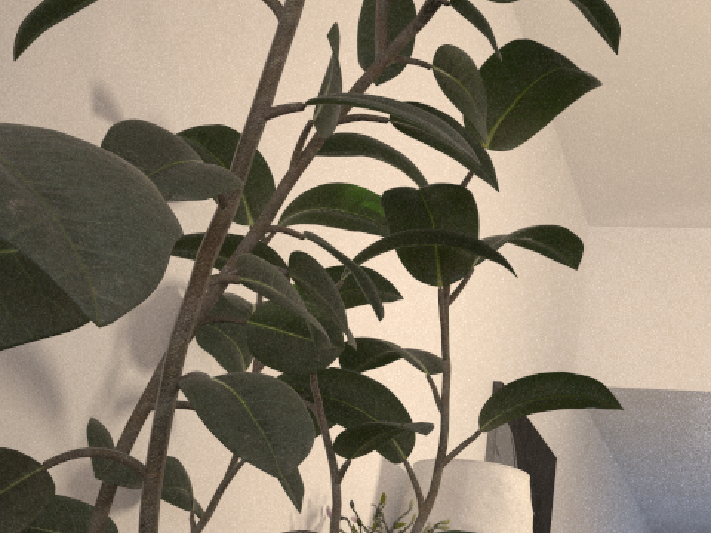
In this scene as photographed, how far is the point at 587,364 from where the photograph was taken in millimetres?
6201

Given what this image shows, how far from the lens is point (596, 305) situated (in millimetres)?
6293

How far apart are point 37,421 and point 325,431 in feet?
1.56

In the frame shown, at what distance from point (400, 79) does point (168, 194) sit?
261cm

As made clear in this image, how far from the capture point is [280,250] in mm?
2693

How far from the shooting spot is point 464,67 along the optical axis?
1.62 meters

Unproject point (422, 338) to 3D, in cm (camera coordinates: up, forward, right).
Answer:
(-20, 368, 19)

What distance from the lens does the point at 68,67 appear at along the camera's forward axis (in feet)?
6.38

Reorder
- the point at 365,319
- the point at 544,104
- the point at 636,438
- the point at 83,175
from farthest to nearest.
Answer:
the point at 636,438 → the point at 365,319 → the point at 544,104 → the point at 83,175

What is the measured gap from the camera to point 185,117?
229cm

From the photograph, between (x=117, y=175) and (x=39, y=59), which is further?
(x=39, y=59)

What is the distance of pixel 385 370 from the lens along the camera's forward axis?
3.37 metres

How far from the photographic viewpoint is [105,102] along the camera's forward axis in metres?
2.04

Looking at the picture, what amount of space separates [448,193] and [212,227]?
2.16 feet

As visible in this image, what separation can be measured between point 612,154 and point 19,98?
4140mm

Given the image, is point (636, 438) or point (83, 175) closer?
point (83, 175)

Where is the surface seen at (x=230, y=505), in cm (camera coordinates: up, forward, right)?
(-45, 247, -23)

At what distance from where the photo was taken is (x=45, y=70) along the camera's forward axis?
189 cm

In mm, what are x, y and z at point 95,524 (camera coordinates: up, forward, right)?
(-265, 1357, -265)

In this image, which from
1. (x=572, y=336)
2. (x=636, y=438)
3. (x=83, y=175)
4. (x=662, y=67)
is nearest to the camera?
(x=83, y=175)

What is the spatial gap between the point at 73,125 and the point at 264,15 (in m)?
0.74

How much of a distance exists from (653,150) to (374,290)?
426 cm
